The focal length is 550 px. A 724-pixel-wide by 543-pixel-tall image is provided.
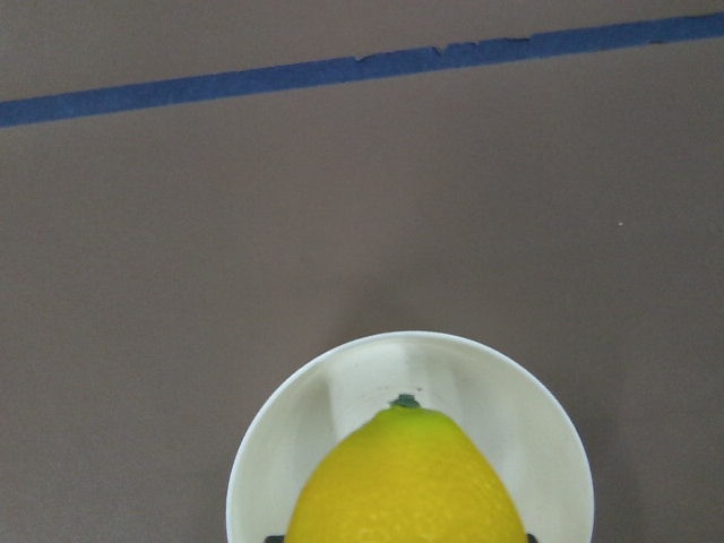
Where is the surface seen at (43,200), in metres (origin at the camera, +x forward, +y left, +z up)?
(0.220, 0.147, 0.028)

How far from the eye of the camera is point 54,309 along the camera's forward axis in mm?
221

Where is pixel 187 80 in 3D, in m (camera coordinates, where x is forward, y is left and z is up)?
(0.220, 0.089, 0.076)

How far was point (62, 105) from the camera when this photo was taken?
0.716 ft

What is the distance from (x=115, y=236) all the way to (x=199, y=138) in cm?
5.2

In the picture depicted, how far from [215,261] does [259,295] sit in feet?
0.073

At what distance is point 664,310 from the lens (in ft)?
0.756

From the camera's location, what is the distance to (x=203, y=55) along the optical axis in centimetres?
22.0

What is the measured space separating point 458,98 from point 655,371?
0.457 feet

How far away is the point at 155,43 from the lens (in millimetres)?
219

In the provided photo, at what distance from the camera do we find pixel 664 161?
22.9cm

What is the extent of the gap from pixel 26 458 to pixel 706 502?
283 millimetres

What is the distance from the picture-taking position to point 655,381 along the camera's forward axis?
0.231 metres

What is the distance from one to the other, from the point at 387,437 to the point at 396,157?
108 millimetres

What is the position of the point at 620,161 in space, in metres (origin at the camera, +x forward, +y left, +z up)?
(0.228, -0.086, 0.045)

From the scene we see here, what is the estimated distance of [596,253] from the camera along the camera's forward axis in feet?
0.750

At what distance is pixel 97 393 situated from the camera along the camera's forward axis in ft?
0.732

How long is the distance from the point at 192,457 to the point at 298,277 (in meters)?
0.086
